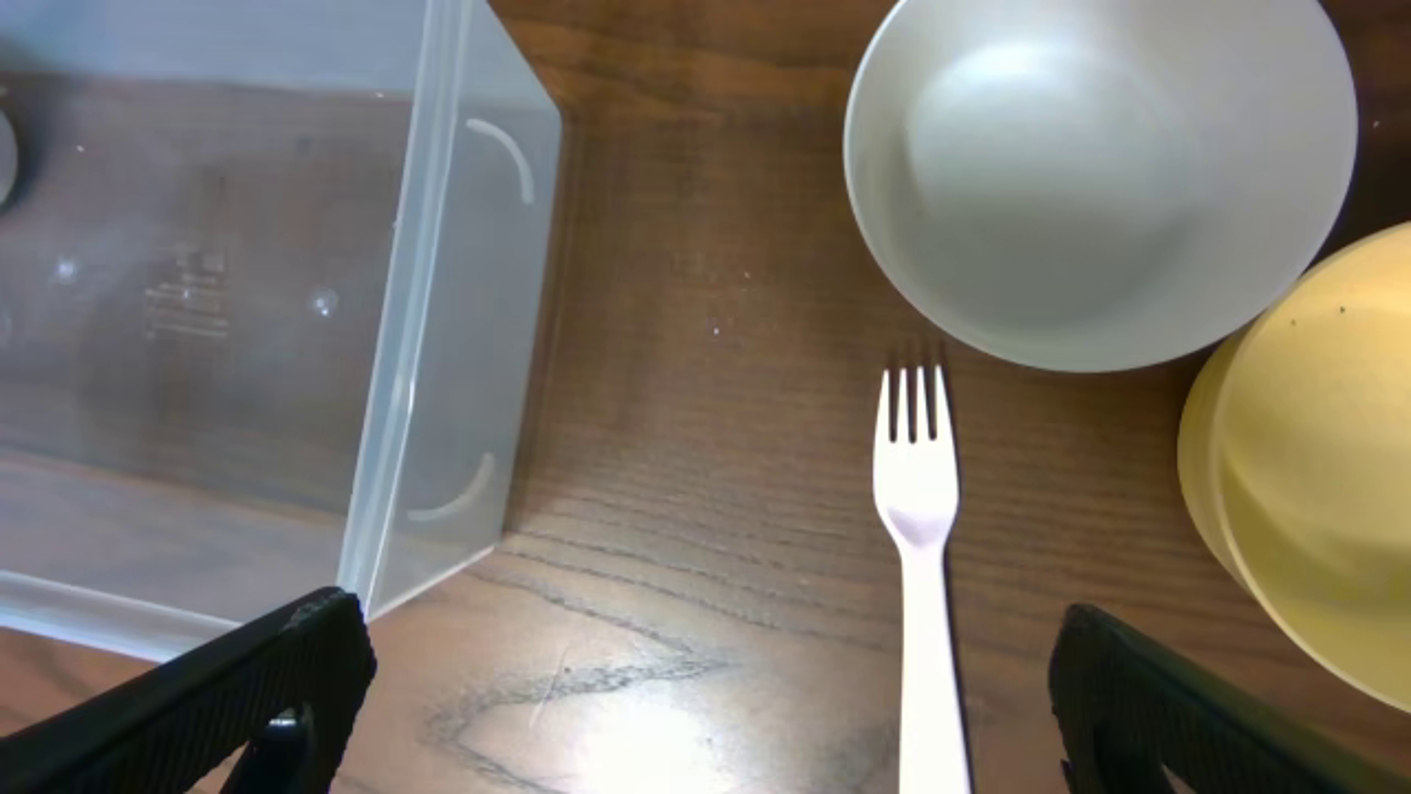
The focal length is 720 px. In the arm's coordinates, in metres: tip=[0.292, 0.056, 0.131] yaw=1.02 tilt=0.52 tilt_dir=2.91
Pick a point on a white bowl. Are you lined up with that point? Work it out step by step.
White bowl: at (1099, 144)
Spot straight below the gripper: (776, 526)
Error right in the image ≈ 0.101 m
Error up in the image ≈ 0.121 m
Image right, in the arm's axes = (cos(yaw), sin(yaw)) = (cos(1.02), sin(1.02)) = (0.523, 0.852)
Image up, in the arm's axes = (-sin(yaw), cos(yaw)) = (-0.852, 0.523)
Move = error right × image right + error up × image up = 0.101 × (0.523, 0.852) + 0.121 × (-0.852, 0.523) = (-0.050, 0.149) m
Goal = tip + move = (0.292, 0.056) + (-0.050, 0.149) = (0.242, 0.205) m
Distance to move = √((-0.050)² + 0.149²) = 0.157 m
Lined up (within 0.02 m)? 0.157 ≥ 0.02, so no
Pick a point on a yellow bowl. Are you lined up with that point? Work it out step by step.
Yellow bowl: at (1295, 420)
Spot straight below the gripper: (776, 526)
Error right in the image ≈ 0.152 m
Error up in the image ≈ 0.035 m
Image right, in the arm's axes = (cos(yaw), sin(yaw)) = (cos(1.02), sin(1.02)) = (0.523, 0.852)
Image up, in the arm's axes = (-sin(yaw), cos(yaw)) = (-0.852, 0.523)
Move = error right × image right + error up × image up = 0.152 × (0.523, 0.852) + 0.035 × (-0.852, 0.523) = (0.050, 0.148) m
Goal = tip + move = (0.292, 0.056) + (0.050, 0.148) = (0.342, 0.204) m
Distance to move = √(0.050² + 0.148²) = 0.156 m
Lined up (within 0.02 m)? 0.156 ≥ 0.02, so no
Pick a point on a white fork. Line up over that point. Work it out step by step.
White fork: at (913, 464)
Spot straight below the gripper: (776, 526)
Error right in the image ≈ 0.043 m
Error up in the image ≈ 0.022 m
Image right, in the arm's axes = (cos(yaw), sin(yaw)) = (cos(1.02), sin(1.02)) = (0.523, 0.852)
Image up, in the arm's axes = (-sin(yaw), cos(yaw)) = (-0.852, 0.523)
Move = error right × image right + error up × image up = 0.043 × (0.523, 0.852) + 0.022 × (-0.852, 0.523) = (0.004, 0.048) m
Goal = tip + move = (0.292, 0.056) + (0.004, 0.048) = (0.296, 0.104) m
Distance to move = √(0.004² + 0.048²) = 0.048 m
Lined up before the move (within 0.02 m)? 0.048 ≥ 0.02, so no
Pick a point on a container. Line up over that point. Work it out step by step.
Container: at (276, 217)
Spot straight below the gripper: (776, 526)
Error right in the image ≈ -0.188 m
Error up in the image ≈ 0.112 m
Image right, in the arm's axes = (cos(yaw), sin(yaw)) = (cos(1.02), sin(1.02)) = (0.523, 0.852)
Image up, in the arm's axes = (-sin(yaw), cos(yaw)) = (-0.852, 0.523)
Move = error right × image right + error up × image up = -0.188 × (0.523, 0.852) + 0.112 × (-0.852, 0.523) = (-0.194, -0.102) m
Goal = tip + move = (0.292, 0.056) + (-0.194, -0.102) = (0.098, -0.046) m
Distance to move = √((-0.194)² + (-0.102)²) = 0.219 m
Lined up before the move (within 0.02 m)? 0.219 ≥ 0.02, so no
